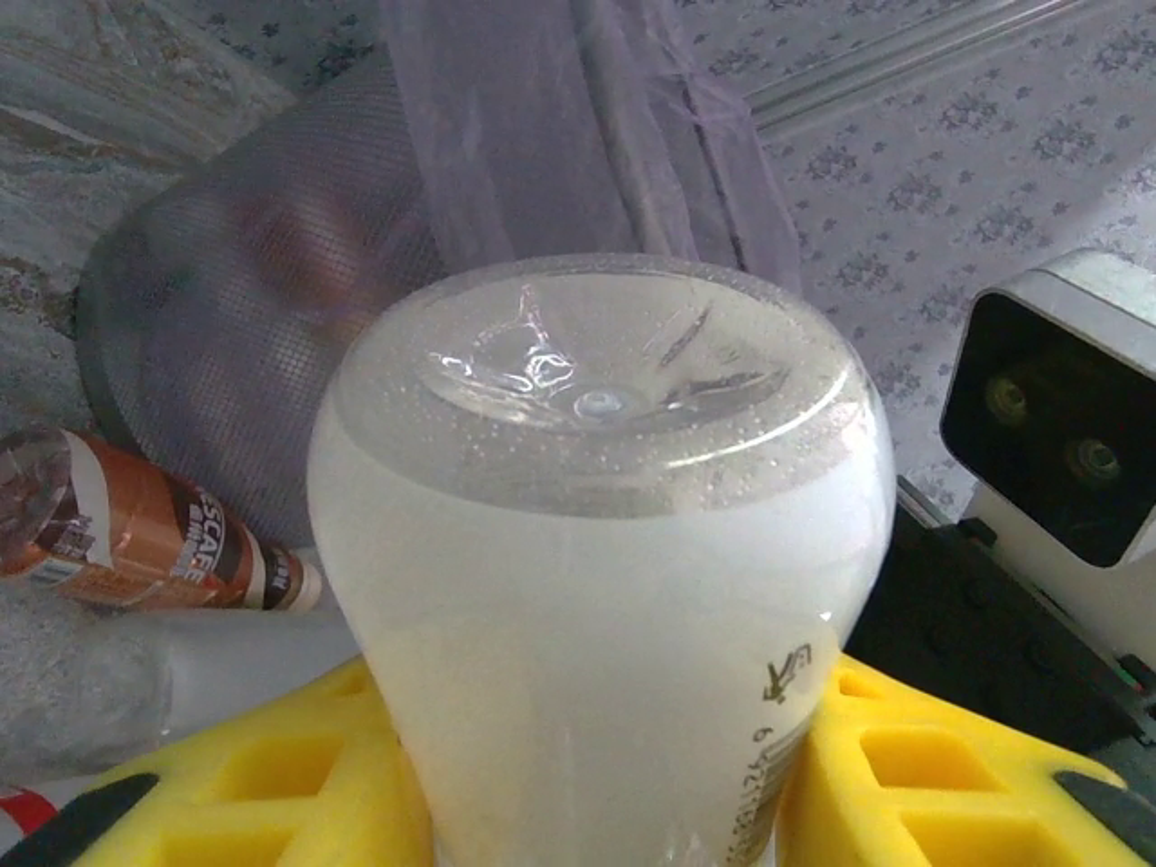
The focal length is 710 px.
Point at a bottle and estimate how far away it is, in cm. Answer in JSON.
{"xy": [102, 528], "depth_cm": 25.5}
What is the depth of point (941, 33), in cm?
65.4
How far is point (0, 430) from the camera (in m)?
0.290
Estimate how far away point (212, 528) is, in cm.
30.2
